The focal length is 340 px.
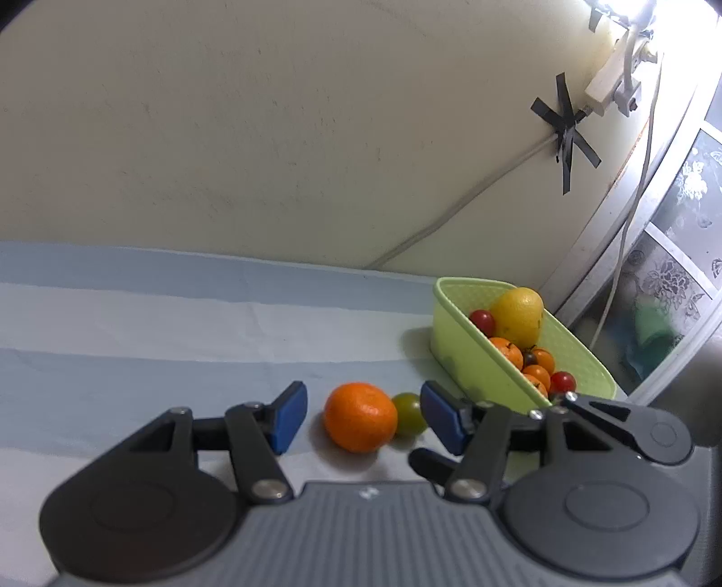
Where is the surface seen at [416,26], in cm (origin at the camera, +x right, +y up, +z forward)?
(3.8, 22.5, 19.4)

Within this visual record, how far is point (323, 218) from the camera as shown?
29.8cm

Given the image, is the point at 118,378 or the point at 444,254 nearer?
the point at 118,378

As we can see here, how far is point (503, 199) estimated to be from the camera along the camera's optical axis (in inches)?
15.23

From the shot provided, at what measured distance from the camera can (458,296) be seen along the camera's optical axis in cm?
29.7

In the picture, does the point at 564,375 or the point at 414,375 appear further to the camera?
the point at 564,375

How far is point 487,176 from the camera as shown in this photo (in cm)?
34.7

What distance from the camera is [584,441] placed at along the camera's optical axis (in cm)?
7.2

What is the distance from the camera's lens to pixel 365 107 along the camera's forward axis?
236mm

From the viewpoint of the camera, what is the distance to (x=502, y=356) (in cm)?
20.6

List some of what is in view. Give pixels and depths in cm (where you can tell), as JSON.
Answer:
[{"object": "yellow fruit", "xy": [516, 317], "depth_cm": 29.6}, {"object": "light green basket", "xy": [469, 361], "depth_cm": 23.7}, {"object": "cloth", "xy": [136, 325], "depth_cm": 16.7}, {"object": "green tomato", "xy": [409, 412], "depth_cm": 18.3}, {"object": "white cable", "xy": [449, 215]}, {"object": "orange mandarin", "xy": [358, 416], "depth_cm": 15.6}]

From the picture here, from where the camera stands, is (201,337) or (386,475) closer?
(386,475)

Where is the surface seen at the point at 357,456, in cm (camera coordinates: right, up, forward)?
(-0.6, -7.8, 16.7)

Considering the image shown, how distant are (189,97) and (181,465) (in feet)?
0.74

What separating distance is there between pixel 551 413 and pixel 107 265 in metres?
0.28

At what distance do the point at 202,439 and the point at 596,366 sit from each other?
35.2cm

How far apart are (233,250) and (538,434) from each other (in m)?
0.27

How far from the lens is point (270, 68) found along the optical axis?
182 mm
